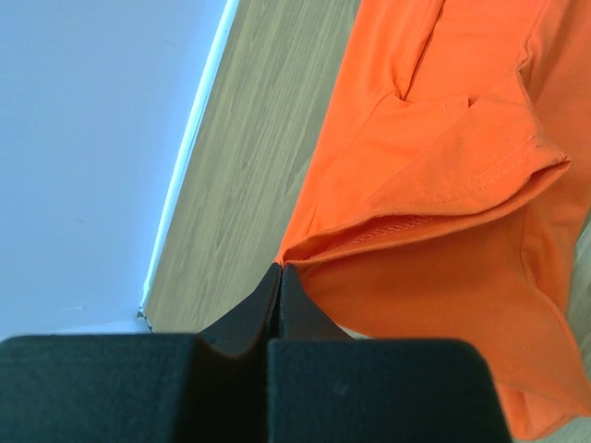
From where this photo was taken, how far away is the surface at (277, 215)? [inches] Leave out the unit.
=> 17.2
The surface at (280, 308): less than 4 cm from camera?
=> no
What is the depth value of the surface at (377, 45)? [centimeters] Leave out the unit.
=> 33.9
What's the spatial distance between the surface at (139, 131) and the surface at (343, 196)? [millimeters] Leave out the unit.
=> 377
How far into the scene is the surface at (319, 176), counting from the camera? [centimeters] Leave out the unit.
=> 38.1
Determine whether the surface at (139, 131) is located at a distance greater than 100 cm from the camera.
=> no
